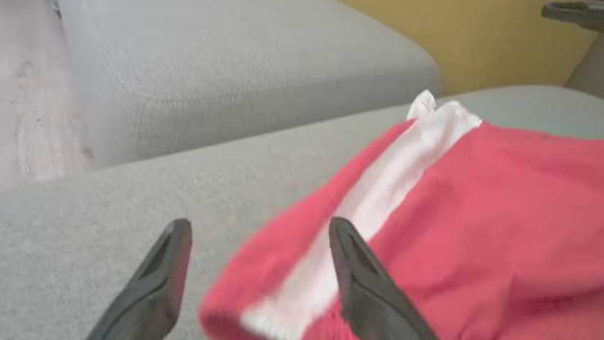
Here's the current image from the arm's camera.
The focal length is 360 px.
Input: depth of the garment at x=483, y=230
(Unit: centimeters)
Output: 18.6 centimeters
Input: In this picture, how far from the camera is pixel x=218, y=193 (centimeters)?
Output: 22.5 centimeters
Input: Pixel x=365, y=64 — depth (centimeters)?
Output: 57.3 centimeters
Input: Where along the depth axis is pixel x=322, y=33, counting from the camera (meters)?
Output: 0.583 meters
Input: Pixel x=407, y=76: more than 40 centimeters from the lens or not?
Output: Yes
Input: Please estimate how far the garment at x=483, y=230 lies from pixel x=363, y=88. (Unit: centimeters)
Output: 40.3 centimeters
